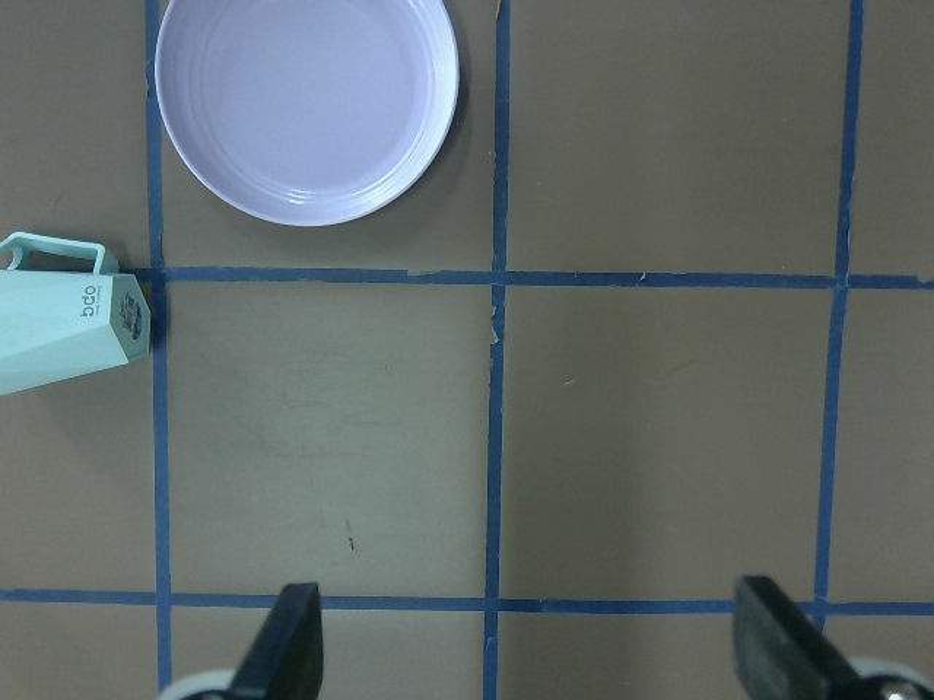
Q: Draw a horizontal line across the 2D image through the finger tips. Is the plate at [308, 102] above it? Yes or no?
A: Yes.
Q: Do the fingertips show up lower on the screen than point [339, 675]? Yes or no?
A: No.
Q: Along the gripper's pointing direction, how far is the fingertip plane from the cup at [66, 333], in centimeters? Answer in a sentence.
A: Along where the gripper points, the separation between its tips and the cup at [66, 333] is 26.2 centimeters.
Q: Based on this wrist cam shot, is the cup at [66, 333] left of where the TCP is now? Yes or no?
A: Yes
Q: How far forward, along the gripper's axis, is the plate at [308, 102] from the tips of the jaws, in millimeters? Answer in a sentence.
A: To be level with the plate at [308, 102], the gripper must still advance 328 millimeters.
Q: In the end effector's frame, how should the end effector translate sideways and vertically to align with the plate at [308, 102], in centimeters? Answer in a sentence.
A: The in-plane displacement from the gripper axis to the plate at [308, 102] amounts to 12.7 centimeters left and 19.4 centimeters up.
